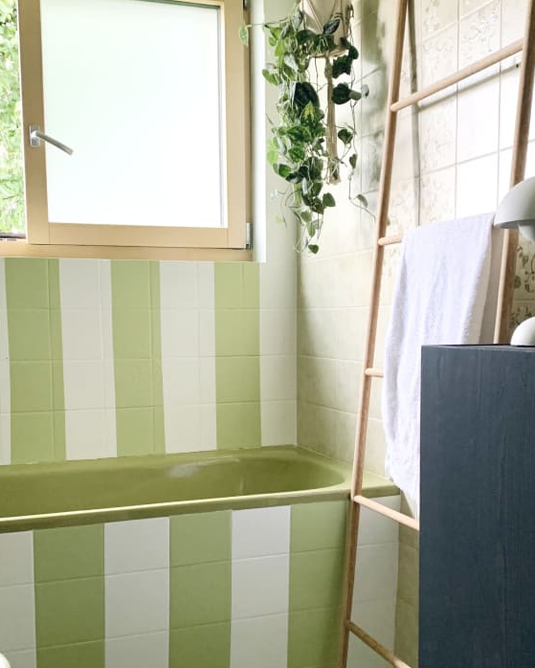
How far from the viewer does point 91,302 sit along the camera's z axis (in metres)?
2.54

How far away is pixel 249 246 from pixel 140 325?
0.54 m

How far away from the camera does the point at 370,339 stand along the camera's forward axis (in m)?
2.03

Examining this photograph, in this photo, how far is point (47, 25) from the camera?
263 centimetres

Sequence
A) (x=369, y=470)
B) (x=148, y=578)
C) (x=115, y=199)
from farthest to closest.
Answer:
(x=115, y=199), (x=369, y=470), (x=148, y=578)

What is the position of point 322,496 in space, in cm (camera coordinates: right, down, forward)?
(15, 43, 199)

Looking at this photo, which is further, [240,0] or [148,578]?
[240,0]

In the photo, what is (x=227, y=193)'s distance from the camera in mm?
2839

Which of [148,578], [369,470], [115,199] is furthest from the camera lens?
[115,199]

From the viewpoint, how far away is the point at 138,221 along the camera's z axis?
2761 mm

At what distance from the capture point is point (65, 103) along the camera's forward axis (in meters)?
2.66

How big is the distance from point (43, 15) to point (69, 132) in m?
0.39

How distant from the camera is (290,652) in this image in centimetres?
195

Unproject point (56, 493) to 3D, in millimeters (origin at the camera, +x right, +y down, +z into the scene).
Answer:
(-693, 525, 2447)

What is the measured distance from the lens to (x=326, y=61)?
7.37 feet

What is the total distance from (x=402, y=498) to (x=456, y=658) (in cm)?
92

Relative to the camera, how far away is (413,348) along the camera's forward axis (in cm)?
178

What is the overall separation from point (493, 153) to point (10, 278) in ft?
5.06

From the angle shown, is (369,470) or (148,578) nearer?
(148,578)

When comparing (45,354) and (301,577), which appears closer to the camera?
(301,577)

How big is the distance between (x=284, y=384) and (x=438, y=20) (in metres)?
1.35

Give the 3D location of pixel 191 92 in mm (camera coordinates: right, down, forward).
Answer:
(-279, -885, 2837)

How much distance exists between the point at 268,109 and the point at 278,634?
70.4 inches
